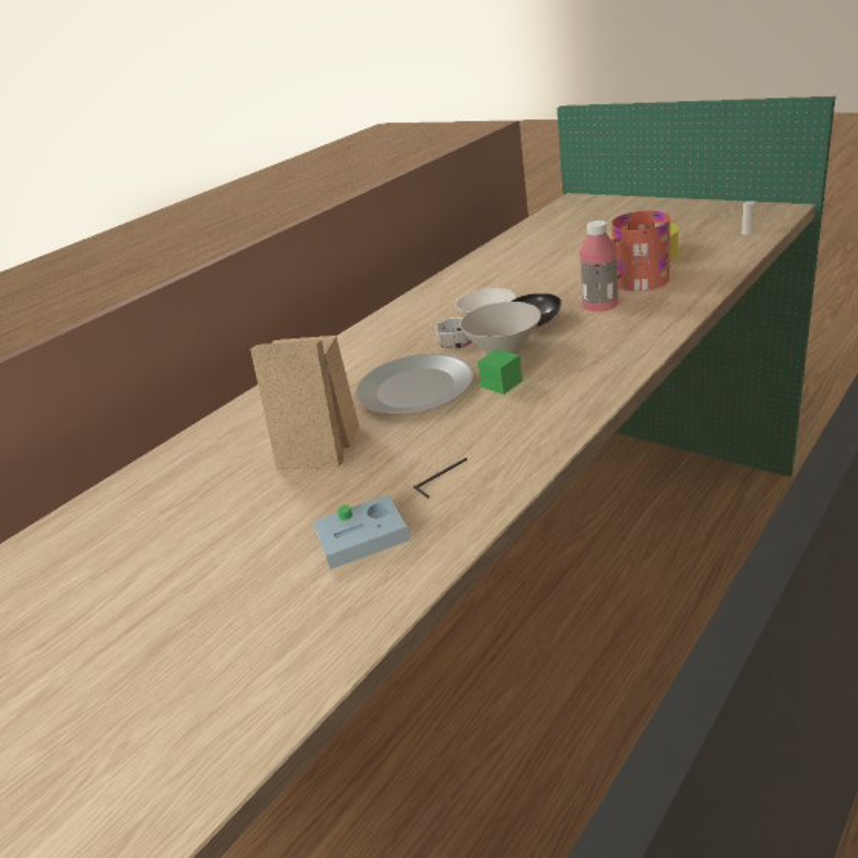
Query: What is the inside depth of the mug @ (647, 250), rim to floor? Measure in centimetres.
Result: 10.4 centimeters
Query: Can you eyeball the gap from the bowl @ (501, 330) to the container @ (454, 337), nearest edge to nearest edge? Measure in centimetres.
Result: 1.7 centimeters
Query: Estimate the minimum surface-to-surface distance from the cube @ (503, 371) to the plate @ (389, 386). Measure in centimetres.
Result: 1.2 centimeters
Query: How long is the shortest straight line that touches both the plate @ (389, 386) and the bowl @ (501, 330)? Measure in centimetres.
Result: 3.1 centimeters
